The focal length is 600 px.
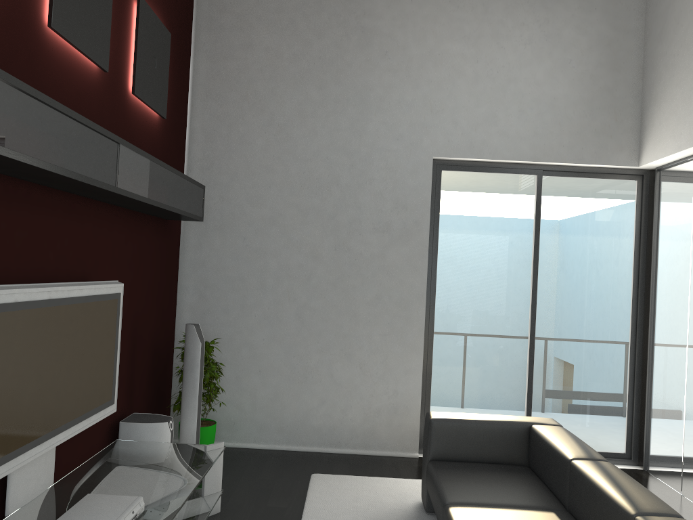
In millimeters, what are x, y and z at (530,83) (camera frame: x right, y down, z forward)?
(1662, -1595, 5430)

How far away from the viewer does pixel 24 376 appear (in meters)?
2.60

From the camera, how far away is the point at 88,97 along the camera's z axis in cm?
349

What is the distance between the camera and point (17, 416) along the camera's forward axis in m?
2.55

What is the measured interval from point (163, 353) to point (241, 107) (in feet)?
7.52

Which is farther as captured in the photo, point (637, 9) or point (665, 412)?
point (637, 9)

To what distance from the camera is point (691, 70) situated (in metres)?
4.60

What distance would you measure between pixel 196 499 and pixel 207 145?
306 cm

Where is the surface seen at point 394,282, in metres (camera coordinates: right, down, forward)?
(0.44, 0.20, 5.41)

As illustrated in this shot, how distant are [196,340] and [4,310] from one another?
2.14 meters

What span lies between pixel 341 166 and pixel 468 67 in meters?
1.46

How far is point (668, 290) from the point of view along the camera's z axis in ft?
16.7

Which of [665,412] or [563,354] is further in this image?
[563,354]

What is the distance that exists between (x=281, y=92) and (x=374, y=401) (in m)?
2.93

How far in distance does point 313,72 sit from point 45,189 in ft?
9.91

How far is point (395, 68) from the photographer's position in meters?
5.45

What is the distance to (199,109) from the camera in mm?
5470

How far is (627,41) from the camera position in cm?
543

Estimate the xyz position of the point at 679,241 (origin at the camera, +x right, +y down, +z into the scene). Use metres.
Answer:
(2.75, -0.15, 4.97)

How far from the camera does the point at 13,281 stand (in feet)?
9.24
